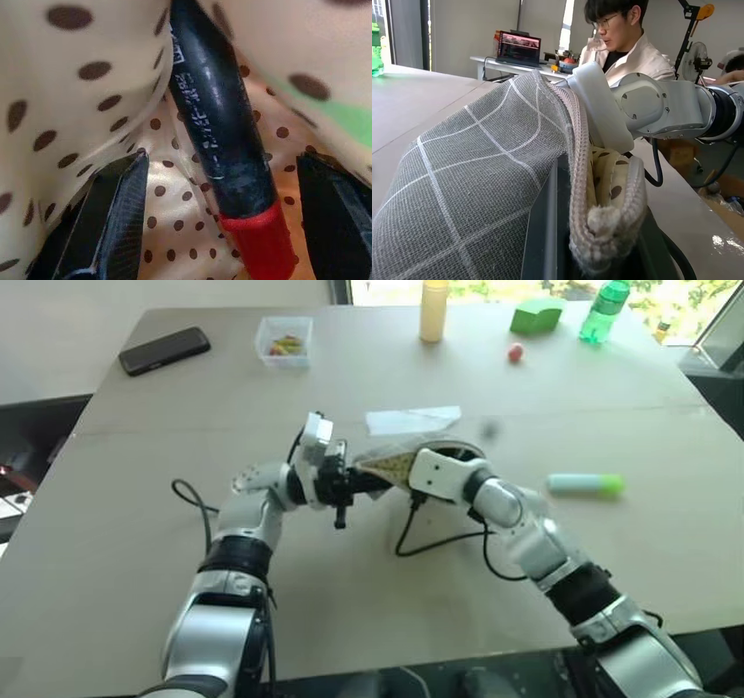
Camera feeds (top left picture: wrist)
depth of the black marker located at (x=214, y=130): 3.7 inches
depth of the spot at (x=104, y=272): 2.5 inches
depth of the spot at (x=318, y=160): 3.5 inches
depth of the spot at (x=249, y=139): 3.9 inches
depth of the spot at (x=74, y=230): 2.6 inches
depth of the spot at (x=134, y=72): 2.8 inches
